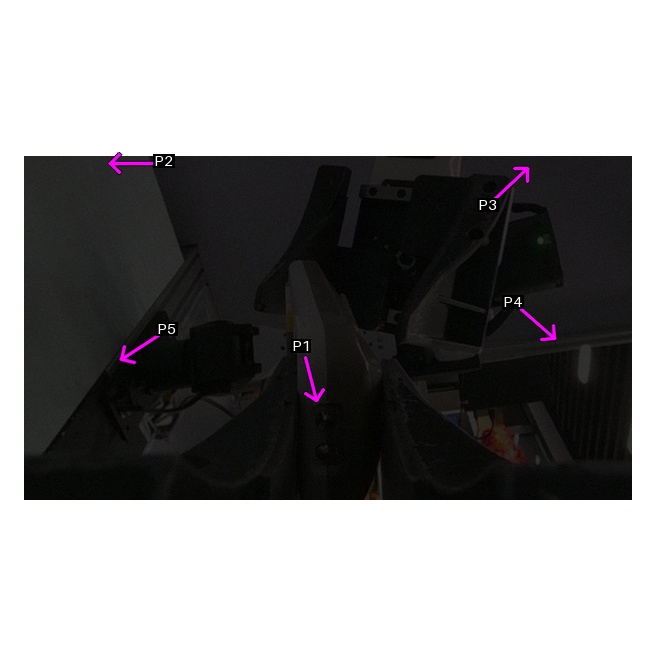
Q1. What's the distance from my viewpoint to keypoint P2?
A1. 63.8 centimetres

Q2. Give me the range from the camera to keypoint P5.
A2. 60.6 centimetres

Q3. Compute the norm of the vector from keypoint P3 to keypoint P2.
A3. 64.2 centimetres

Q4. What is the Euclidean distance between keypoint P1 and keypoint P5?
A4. 55.3 centimetres

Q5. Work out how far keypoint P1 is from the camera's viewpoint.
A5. 11.0 centimetres

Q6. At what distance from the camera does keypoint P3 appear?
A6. 80.0 centimetres

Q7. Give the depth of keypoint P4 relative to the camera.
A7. 96.9 centimetres

